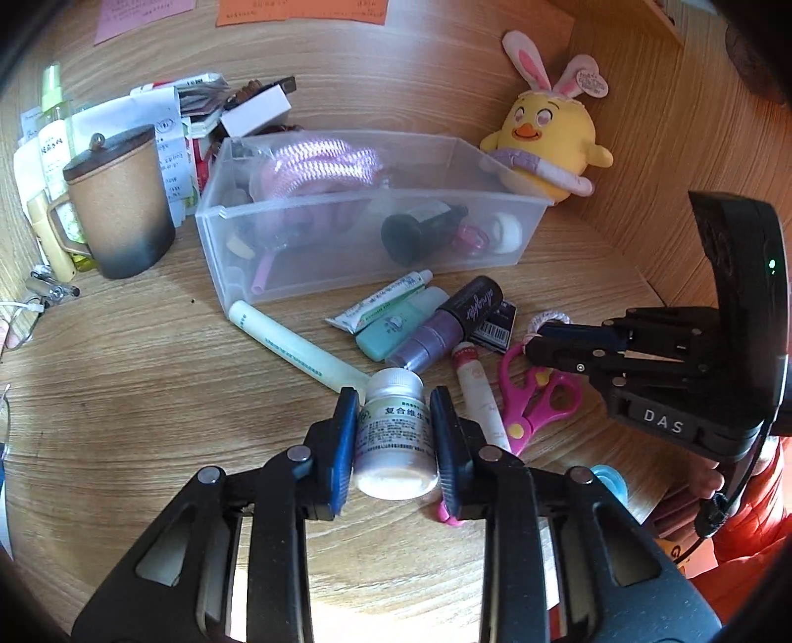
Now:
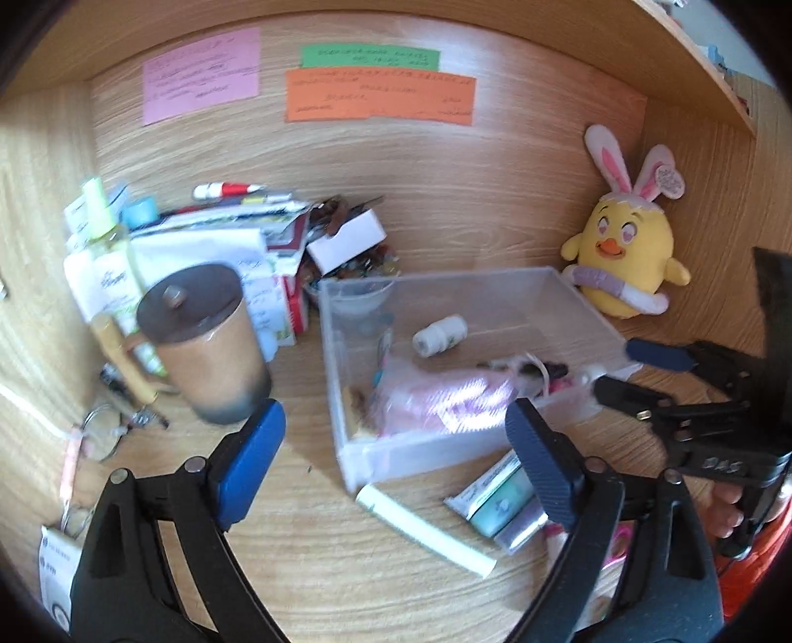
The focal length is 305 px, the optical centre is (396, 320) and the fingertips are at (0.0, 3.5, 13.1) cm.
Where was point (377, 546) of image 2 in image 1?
[247, 370]
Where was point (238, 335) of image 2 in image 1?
[142, 169]
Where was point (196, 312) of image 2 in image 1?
[109, 145]
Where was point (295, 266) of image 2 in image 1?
[205, 130]
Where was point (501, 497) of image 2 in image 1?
[393, 314]
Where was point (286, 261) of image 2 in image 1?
[198, 125]
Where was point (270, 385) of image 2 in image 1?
[172, 239]
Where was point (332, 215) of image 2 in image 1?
[246, 89]
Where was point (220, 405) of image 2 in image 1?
[120, 248]
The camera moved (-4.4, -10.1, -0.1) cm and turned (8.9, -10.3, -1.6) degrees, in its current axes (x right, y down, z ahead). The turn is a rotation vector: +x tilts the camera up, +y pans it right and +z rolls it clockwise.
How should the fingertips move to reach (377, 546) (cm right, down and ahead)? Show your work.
Same point in image 1: (247, 370)
Lens distortion: too large to triangulate
Depth by eye ≈ 16.4 cm
Right of the camera ≈ -1.3 cm
Down from the camera ≈ 15.2 cm
From the fingertips = (right, down, depth) - fingertips = (-1.3, 15.2, 16.4) - (0.0, 3.5, 13.1) = (-1.3, 11.7, 3.3) cm
Between the fingers? no
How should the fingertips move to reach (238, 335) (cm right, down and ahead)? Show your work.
Same point in image 1: (142, 169)
Lens distortion: too large to triangulate
Depth by eye ≈ 19.3 cm
Right of the camera ≈ -11.0 cm
Down from the camera ≈ 1.0 cm
From the fingertips = (right, down, depth) - fingertips = (-11.0, 1.0, 19.3) - (0.0, 3.5, 13.1) = (-11.0, -2.5, 6.2) cm
Between the fingers? no
